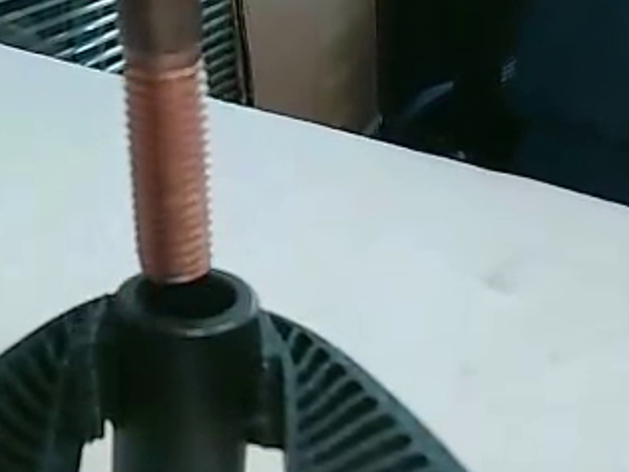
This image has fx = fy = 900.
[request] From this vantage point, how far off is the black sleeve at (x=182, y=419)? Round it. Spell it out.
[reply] twelve centimetres
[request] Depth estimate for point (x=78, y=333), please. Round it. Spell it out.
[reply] twelve centimetres
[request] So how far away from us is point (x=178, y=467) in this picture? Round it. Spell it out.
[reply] thirteen centimetres
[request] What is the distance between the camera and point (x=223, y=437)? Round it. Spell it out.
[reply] thirteen centimetres
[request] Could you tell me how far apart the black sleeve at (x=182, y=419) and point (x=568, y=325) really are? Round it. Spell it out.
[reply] twenty-seven centimetres
